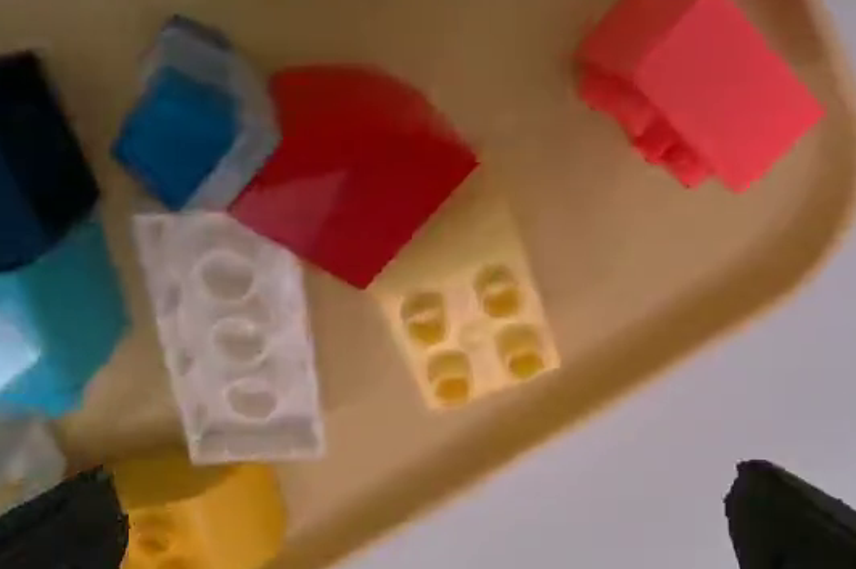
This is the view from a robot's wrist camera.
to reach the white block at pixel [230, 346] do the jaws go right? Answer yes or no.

no

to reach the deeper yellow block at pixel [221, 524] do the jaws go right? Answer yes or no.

no

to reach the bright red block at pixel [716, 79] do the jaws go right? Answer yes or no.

yes

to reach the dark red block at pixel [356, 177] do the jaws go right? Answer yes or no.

no

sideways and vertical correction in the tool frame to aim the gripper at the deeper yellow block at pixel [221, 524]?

Move 5.3 centimeters left and 5.6 centimeters down.

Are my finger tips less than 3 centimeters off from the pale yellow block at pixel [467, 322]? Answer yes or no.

no

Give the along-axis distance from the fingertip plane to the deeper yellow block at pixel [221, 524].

Around 4.5 centimeters forward.

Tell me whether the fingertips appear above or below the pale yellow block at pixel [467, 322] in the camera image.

In the camera image, the fingertips are below the pale yellow block at pixel [467, 322].

